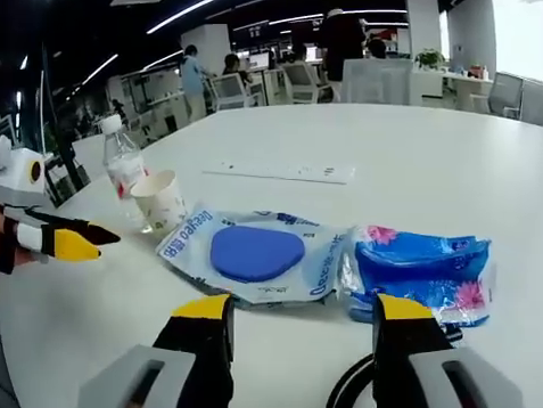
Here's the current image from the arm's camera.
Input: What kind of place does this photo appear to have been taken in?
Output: An open-plan office
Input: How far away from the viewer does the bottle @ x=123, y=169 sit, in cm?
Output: 27.1 cm
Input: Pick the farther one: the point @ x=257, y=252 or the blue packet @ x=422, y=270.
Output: the point @ x=257, y=252
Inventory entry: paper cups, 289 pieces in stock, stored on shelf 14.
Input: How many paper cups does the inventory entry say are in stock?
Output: 289 pieces
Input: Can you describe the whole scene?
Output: A white table holds a clear bottle, a paper cup, a long white strip and two packets, one mostly blue with pink flowers and one white with a blue patch. Black gripper fingers with yellow tips reach in from the bottom and left edges. Behind the table are chairs, desks and several people under bright ceiling lights.
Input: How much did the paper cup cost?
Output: Can't tell from the photo
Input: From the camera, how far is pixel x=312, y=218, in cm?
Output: 29.5 cm
